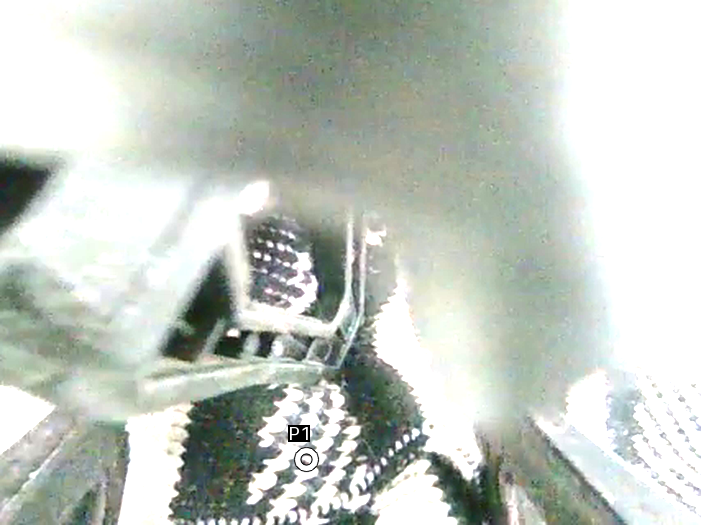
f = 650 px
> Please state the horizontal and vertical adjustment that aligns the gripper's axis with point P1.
right 1 mm; down 11 mm
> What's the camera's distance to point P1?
99 mm
